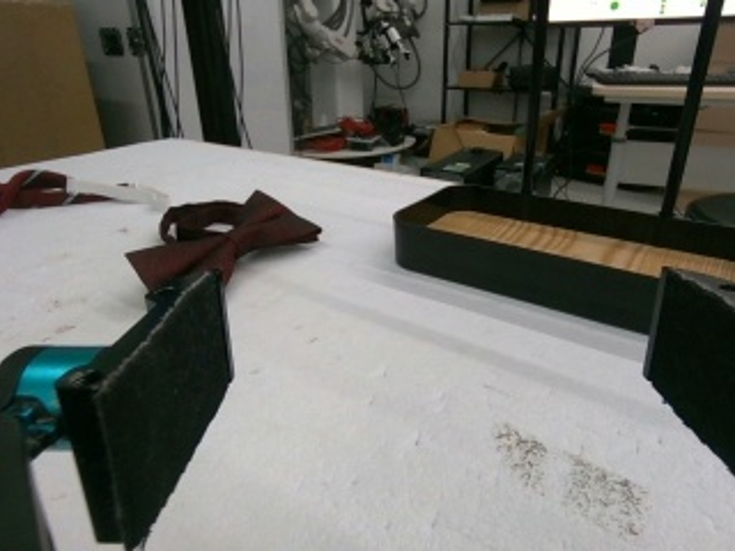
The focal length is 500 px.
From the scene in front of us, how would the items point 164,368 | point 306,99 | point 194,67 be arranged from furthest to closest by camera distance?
point 306,99 → point 194,67 → point 164,368

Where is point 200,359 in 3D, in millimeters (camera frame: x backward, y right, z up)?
(-85, -28, -14)

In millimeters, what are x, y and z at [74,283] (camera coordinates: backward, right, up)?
(-304, -175, -5)

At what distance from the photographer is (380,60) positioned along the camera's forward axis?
9.635 feet

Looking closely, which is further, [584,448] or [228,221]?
[228,221]

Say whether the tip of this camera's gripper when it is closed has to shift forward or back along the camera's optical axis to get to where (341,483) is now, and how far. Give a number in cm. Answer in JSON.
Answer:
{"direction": "forward", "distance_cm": 5.3}

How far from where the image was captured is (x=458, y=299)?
0.898 feet

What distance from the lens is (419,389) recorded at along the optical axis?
207 mm

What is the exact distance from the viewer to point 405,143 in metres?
3.16

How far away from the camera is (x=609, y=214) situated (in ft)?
1.04

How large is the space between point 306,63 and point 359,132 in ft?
1.79

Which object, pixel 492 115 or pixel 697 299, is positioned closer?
pixel 697 299

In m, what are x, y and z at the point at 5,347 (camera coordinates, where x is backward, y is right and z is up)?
(-0.244, -0.173, -0.035)

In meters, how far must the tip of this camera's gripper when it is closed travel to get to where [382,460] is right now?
0.09

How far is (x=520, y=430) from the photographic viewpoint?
0.602 ft

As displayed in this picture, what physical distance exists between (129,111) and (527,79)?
203.7cm

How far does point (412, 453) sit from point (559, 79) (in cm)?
297.3

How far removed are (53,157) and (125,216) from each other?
5.634ft

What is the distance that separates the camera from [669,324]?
0.09 m

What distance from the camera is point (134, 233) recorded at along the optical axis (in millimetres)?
379

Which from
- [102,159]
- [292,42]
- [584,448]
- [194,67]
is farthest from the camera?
[292,42]

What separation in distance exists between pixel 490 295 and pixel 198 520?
18.4cm

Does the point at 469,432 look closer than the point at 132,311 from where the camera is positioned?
Yes

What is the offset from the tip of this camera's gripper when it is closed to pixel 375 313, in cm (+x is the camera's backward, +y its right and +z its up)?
(-15.1, -0.9, -1.4)

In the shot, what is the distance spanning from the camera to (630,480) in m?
0.16

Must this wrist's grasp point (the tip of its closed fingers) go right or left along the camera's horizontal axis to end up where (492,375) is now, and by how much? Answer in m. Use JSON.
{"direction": "right", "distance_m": 0.041}

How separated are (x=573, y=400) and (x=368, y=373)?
3.34 inches
